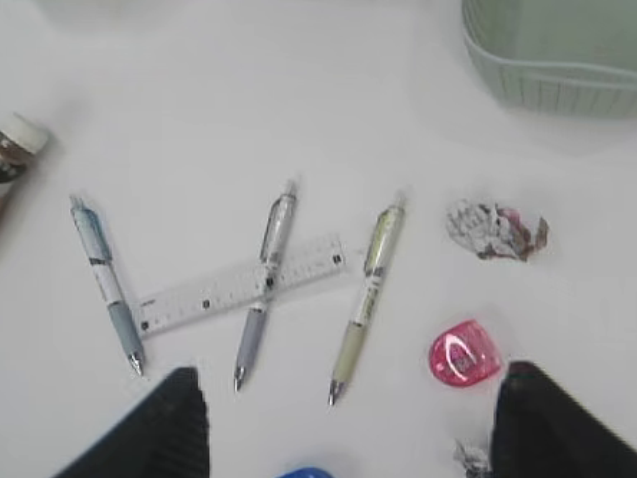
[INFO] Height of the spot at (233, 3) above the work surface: 0 mm.
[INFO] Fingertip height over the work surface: 337 mm.
